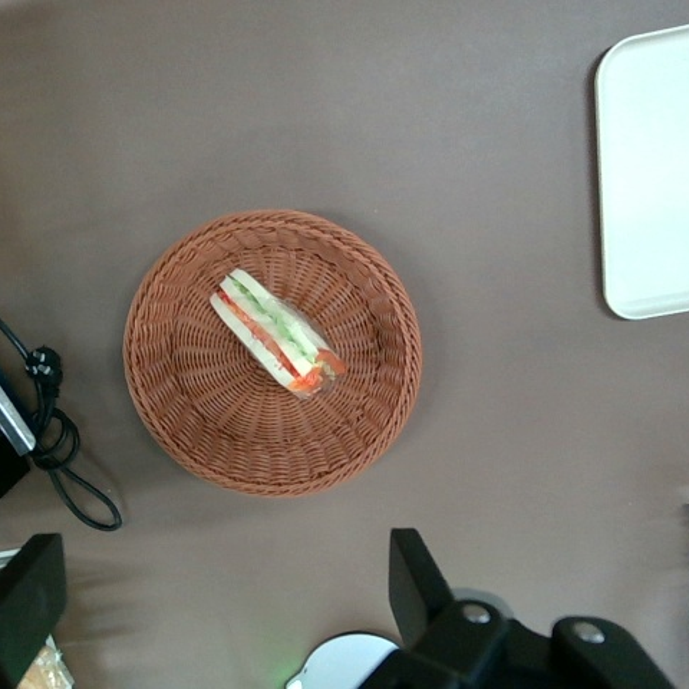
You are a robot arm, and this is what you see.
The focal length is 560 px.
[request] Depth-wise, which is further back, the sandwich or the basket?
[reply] the basket
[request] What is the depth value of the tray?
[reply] 53.6 centimetres
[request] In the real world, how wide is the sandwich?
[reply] 5.5 centimetres
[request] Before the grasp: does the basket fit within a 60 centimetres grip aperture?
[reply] yes
